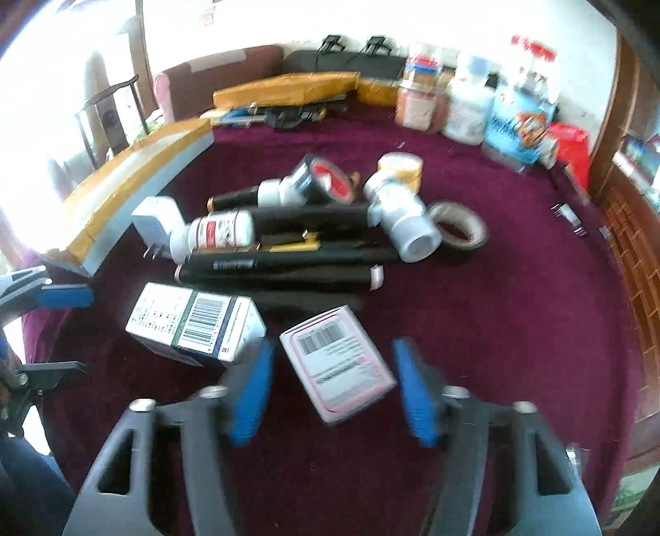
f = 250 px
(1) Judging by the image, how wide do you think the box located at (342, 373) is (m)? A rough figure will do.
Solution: 0.04
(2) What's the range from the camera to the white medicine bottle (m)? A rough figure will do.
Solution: 0.29
